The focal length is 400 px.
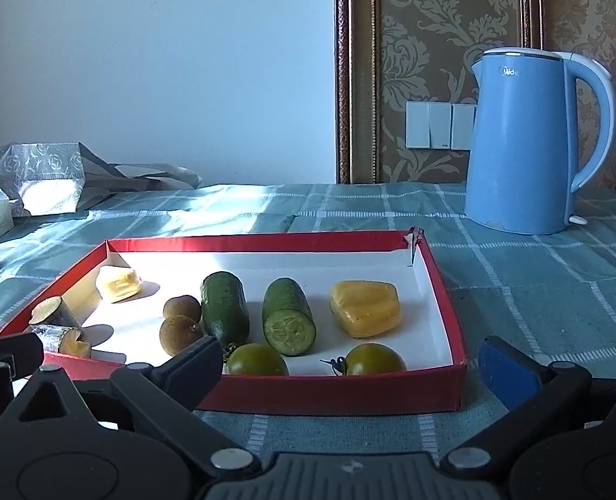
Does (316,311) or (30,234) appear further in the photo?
(30,234)

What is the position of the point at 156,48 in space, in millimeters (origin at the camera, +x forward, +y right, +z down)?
(770, -344, -437)

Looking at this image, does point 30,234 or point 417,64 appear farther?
point 417,64

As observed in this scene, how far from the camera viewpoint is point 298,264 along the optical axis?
370 millimetres

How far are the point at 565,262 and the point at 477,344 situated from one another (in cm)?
19.3

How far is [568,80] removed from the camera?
0.380 metres

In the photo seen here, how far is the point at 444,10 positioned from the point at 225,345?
2.295 ft

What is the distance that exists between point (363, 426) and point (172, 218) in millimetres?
437

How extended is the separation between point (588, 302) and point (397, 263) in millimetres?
178

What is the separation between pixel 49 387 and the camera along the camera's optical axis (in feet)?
0.244

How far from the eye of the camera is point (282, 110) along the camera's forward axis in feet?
2.511

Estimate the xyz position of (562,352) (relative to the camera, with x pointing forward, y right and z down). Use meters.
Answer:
(0.234, 0.174, 0.073)

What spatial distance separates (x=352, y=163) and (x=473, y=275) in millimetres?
437

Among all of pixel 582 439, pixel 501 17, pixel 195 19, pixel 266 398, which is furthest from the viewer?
pixel 195 19

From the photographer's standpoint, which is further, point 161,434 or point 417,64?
point 417,64

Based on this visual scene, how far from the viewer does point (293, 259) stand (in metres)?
0.371

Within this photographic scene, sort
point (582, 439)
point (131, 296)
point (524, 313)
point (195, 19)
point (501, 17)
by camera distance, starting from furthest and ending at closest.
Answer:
point (195, 19) > point (501, 17) > point (131, 296) > point (524, 313) > point (582, 439)

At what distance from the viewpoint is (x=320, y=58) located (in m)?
0.711

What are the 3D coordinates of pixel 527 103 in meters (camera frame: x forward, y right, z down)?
(0.404, 0.256, -0.175)

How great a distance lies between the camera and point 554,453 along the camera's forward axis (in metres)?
0.050

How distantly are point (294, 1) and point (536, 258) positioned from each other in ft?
2.109

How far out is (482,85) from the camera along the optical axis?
45.5 centimetres

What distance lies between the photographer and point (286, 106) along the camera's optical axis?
760mm
